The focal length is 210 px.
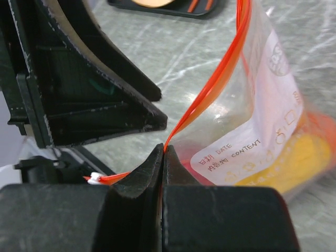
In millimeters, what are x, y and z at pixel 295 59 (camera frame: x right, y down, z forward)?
(201, -107, 332)

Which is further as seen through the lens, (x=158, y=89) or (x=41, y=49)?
(x=158, y=89)

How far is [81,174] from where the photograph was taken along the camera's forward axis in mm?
487

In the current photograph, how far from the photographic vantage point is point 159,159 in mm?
114

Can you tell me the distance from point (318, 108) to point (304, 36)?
0.398 feet

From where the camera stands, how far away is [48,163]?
41.4 centimetres

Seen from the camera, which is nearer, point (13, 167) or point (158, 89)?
point (158, 89)

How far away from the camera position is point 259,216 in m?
0.031

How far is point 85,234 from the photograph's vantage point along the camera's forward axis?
2.9 centimetres

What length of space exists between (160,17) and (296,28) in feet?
0.954

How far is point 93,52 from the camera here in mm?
169

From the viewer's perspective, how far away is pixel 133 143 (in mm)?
456

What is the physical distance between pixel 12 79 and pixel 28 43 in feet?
0.096

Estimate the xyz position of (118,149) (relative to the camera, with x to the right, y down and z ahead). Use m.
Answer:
(-0.122, 0.057, 0.473)

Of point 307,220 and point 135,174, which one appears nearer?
point 135,174

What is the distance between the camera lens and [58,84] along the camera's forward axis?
122mm

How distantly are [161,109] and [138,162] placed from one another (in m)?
0.125
